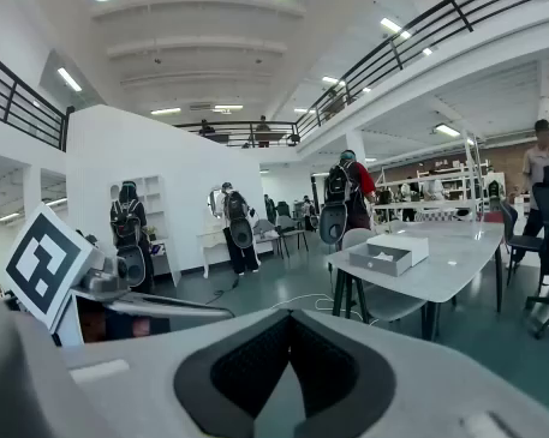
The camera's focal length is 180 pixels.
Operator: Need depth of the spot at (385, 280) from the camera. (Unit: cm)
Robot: around 54.6 centimetres
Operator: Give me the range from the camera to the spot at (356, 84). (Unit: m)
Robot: around 2.992 metres
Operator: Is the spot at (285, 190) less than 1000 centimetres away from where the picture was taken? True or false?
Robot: true
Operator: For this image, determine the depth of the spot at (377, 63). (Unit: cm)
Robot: around 245.5 centimetres
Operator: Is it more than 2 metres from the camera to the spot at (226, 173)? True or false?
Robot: true
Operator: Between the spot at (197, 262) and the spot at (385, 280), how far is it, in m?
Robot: around 3.357 metres
